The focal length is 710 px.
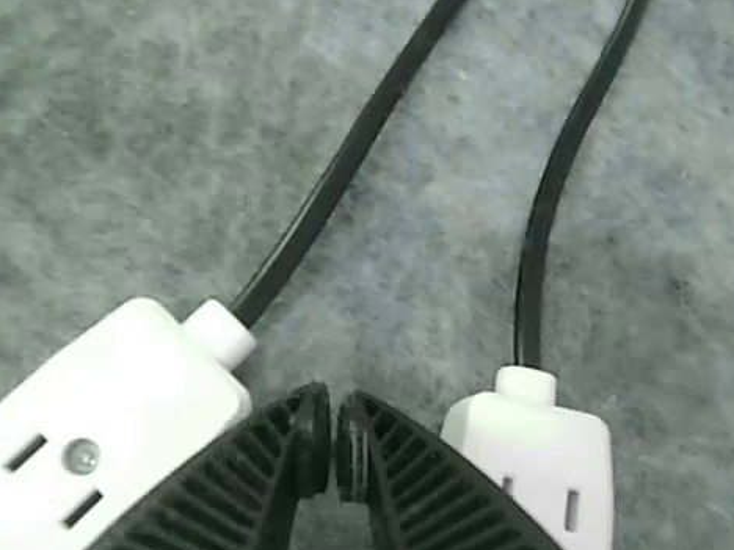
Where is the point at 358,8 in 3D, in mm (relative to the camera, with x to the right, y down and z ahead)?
(-2, -58, 156)

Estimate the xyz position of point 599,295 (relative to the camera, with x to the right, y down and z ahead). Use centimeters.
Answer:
(5.0, 0.4, 15.1)

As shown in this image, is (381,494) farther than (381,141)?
No

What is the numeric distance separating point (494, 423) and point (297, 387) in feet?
0.130

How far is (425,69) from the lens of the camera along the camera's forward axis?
0.513 ft

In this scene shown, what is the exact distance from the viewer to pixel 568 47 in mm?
163

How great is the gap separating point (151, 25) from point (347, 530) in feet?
0.355

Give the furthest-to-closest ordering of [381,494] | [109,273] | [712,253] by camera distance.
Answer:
[712,253] > [109,273] > [381,494]

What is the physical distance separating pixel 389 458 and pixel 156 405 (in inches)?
1.55

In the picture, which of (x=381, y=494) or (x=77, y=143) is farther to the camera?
(x=77, y=143)

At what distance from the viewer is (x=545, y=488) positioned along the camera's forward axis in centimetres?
11.5

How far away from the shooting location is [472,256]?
149 millimetres

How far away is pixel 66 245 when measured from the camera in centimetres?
13.6

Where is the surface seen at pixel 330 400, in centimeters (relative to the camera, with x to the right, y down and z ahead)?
(-0.7, 2.4, 13.7)

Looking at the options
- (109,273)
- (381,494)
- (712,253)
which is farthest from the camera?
(712,253)

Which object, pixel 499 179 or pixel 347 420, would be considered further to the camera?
pixel 499 179

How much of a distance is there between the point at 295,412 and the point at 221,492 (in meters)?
0.024

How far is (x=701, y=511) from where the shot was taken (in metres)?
0.143

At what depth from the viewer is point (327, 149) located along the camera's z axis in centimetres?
14.9

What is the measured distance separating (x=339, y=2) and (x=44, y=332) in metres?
0.091

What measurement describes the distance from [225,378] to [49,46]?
0.253 feet

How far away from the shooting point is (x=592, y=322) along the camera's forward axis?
0.490ft

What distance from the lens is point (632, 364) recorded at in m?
0.147
